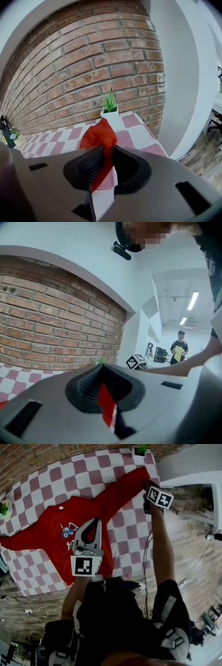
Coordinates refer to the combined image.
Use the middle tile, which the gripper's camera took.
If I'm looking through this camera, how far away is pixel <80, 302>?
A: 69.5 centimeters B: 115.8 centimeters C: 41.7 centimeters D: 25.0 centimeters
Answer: C: 41.7 centimeters
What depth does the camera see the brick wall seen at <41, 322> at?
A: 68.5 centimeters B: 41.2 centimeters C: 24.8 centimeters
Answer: C: 24.8 centimeters
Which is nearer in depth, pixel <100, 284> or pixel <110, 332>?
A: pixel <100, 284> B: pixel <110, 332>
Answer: A: pixel <100, 284>
